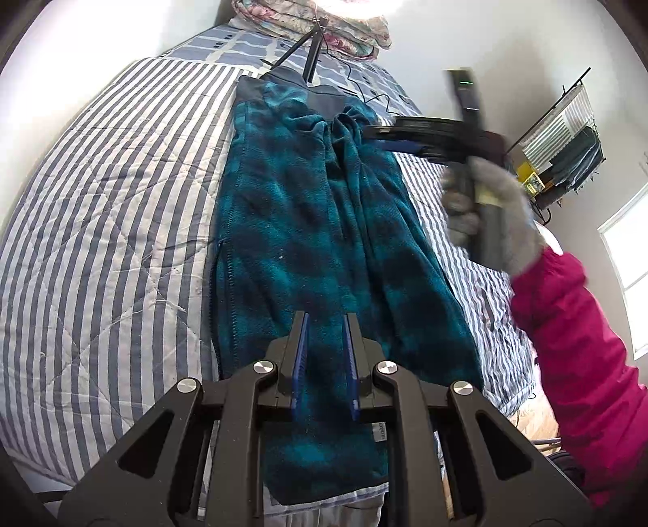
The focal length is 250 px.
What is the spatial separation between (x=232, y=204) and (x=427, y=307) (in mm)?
231

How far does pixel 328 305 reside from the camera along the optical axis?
22.4 cm

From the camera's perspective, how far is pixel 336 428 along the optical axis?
0.556 feet

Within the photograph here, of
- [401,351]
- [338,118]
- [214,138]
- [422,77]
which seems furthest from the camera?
[422,77]

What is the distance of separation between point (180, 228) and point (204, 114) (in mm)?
219

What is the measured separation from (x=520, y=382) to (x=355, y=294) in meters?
0.436

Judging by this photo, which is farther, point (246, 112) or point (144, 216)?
point (246, 112)

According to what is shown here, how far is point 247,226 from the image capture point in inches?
8.95

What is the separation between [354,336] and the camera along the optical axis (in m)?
0.097

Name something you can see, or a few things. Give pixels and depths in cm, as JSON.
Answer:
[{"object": "teal-and-dark plaid fleece jacket", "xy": [307, 227], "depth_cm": 26.2}, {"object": "tripod", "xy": [312, 52], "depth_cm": 46.8}]

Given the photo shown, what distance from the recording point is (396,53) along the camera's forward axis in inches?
46.22

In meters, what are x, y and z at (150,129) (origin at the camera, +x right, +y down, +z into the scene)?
(-0.239, -0.175, 0.251)

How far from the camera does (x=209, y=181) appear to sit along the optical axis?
25.9cm

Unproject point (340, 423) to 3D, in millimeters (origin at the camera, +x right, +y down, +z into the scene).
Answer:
(14, 137, 173)

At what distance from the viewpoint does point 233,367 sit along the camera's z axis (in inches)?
6.42

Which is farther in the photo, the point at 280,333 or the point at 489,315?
the point at 489,315

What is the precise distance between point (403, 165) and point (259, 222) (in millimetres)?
407

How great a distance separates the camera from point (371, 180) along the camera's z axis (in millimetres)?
333
